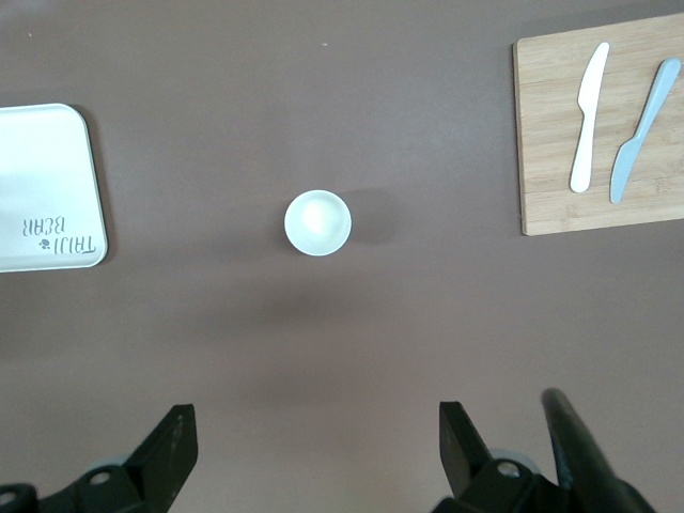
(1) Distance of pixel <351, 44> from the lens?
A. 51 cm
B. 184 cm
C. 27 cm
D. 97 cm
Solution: A.
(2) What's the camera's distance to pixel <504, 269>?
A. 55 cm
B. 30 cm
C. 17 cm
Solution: A.
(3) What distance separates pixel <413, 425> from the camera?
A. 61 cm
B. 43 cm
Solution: A.
